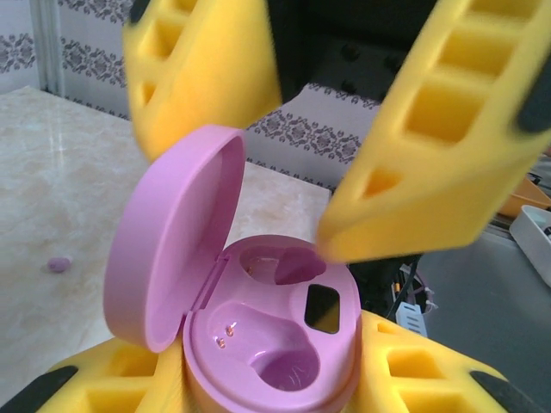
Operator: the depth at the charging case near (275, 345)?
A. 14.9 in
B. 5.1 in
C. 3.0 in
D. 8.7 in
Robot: C
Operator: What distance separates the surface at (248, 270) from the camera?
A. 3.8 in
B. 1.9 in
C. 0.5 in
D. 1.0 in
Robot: A
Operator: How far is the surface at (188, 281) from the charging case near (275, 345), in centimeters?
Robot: 2.6 cm
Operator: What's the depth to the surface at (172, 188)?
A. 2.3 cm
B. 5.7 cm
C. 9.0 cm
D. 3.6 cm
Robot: B
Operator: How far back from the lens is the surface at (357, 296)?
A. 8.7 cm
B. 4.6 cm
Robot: A
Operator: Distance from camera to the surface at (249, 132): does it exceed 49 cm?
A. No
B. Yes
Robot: B
